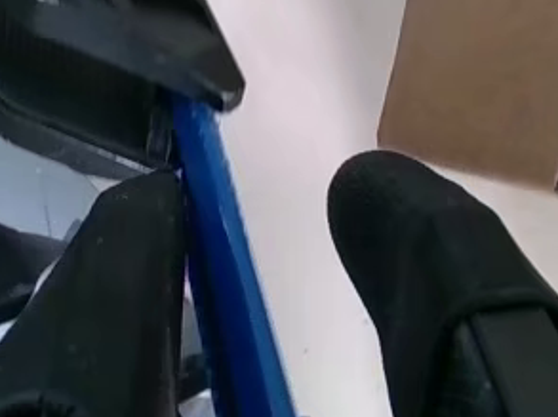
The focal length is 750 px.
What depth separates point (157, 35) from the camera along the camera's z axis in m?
0.10

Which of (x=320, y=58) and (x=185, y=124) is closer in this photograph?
(x=185, y=124)

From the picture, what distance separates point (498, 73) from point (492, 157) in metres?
0.01

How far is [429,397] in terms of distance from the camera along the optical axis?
0.232 feet

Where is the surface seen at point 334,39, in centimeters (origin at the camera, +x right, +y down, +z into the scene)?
(1.7, -5.1, 22.5)

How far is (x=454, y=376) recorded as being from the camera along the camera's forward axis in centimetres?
6.7

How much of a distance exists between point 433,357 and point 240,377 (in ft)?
0.10

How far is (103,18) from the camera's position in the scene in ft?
0.31

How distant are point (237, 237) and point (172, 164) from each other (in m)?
0.01

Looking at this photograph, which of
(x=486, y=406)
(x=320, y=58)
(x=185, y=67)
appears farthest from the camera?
(x=320, y=58)

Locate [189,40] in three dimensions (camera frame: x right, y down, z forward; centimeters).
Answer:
(-1.2, -2.3, 10.0)

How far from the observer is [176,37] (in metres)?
0.10

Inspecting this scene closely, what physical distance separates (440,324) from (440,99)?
58 mm

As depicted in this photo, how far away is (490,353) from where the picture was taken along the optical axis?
63 millimetres

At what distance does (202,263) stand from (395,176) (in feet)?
0.09

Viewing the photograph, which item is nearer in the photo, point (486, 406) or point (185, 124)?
point (486, 406)

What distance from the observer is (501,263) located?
70mm

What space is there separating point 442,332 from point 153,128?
57 mm

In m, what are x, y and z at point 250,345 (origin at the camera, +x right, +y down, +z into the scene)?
(-0.004, 0.017, 0.094)

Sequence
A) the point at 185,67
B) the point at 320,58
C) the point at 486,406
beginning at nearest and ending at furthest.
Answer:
the point at 486,406
the point at 185,67
the point at 320,58

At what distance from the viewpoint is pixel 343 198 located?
3.67 inches

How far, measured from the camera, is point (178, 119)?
0.10 metres
